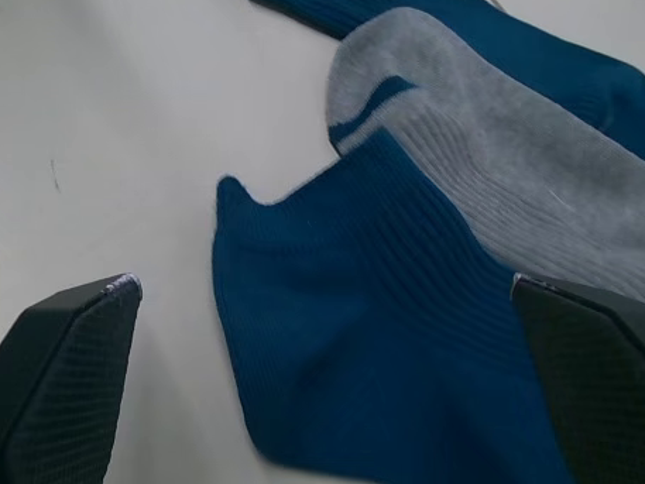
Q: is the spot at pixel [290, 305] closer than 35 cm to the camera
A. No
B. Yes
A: B
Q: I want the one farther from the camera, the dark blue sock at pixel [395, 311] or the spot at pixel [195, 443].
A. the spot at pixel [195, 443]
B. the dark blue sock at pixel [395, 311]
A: B
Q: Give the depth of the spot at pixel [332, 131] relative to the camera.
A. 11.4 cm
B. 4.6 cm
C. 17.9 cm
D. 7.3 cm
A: C
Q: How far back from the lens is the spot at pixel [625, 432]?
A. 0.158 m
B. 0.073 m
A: B
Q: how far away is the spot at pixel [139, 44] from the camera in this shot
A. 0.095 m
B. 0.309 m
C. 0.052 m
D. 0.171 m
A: D
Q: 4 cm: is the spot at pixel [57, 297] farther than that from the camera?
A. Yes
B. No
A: A
